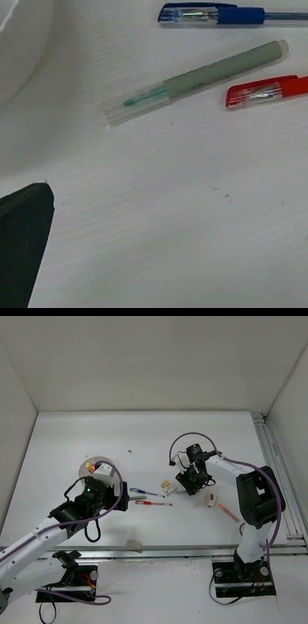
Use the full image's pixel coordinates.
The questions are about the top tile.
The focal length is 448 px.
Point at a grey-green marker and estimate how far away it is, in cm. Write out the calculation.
Position in the image: (195, 81)
Edges: (104, 116), (286, 44)
Apparent size = √((286 − 104)² + (116 − 44)²) = 196 px
True size ≈ 12.0 cm
Depth = focal length × true size ÷ apparent size = 448 × 12.0 ÷ 196 = 27.4 cm
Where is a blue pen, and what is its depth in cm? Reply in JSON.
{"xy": [268, 15], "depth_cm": 27.6}
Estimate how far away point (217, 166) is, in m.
0.268
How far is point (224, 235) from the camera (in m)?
0.265
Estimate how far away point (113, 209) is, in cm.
25.5
